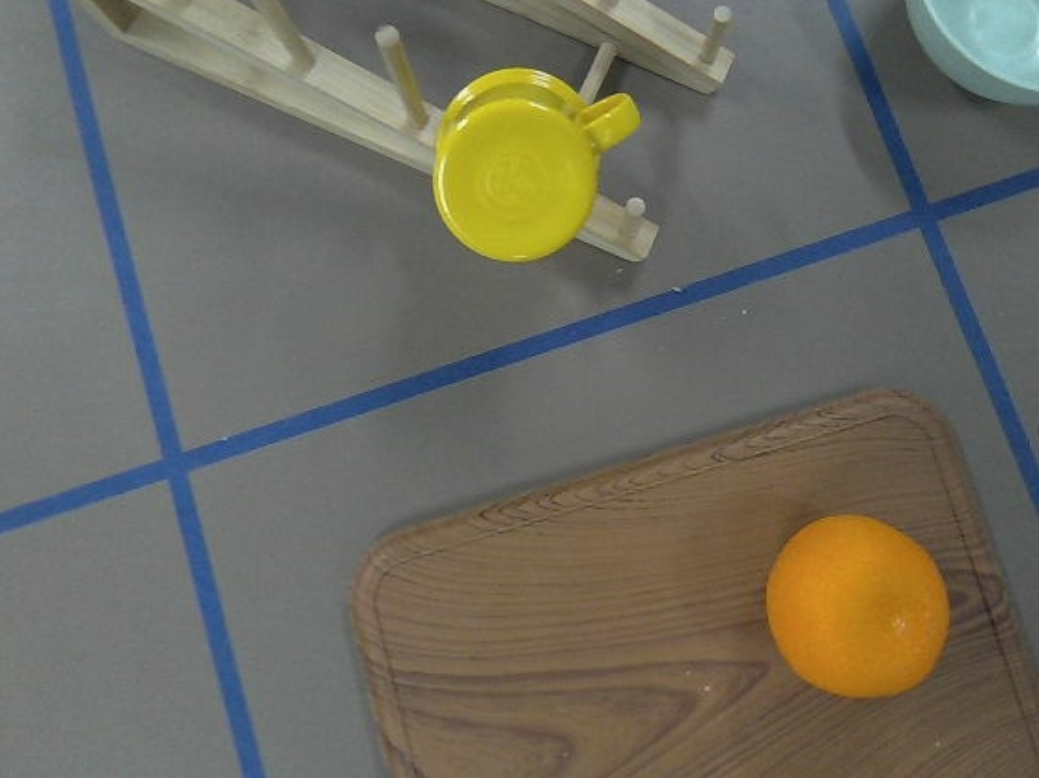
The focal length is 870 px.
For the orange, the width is 0.074 metres.
